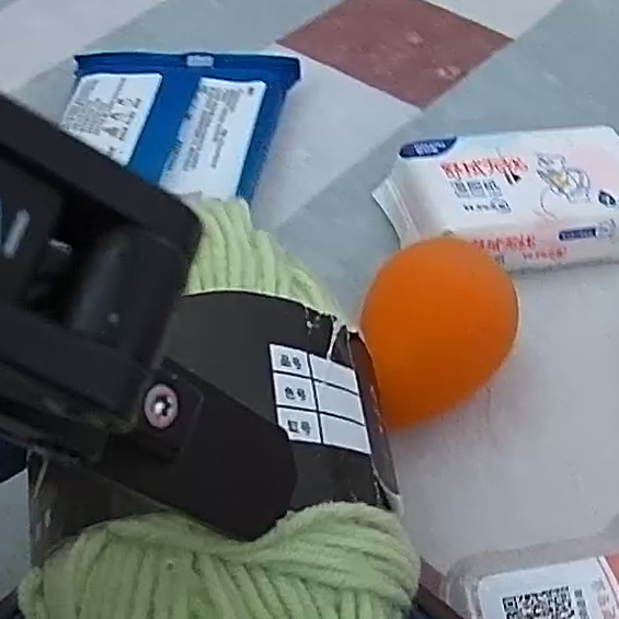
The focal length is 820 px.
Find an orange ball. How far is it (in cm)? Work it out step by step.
Pixel: (439, 332)
Edge pixels: (420, 240), (462, 404)
Apparent size = sqrt((462 - 420)^2 + (404 - 240)^2) = 169 px
Physical size ≈ 4.2 cm
Depth = focal length * physical size / apparent size = 820 * 4.2 / 169 = 20.4 cm
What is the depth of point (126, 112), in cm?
26.0
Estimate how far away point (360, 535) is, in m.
0.12
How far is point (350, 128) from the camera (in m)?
0.27
